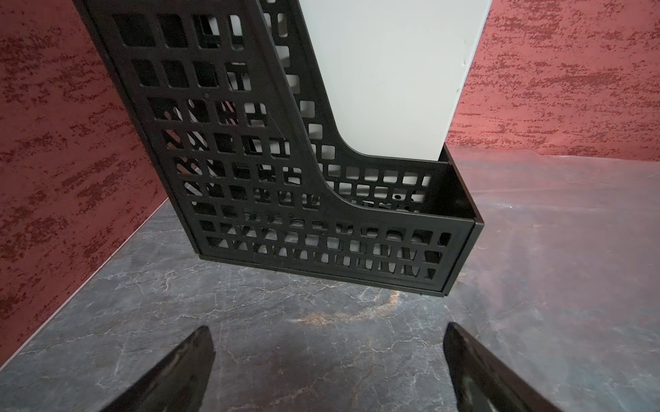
**Say the depth of pixel (153, 223).**
29.3 cm

**Say the depth of pixel (512, 48).**
34.9 cm

**Say the depth of pixel (133, 162).**
34.5 cm

**Say the depth of pixel (456, 227).**
17.2 cm

**Say the depth of pixel (457, 81).**
18.1 cm

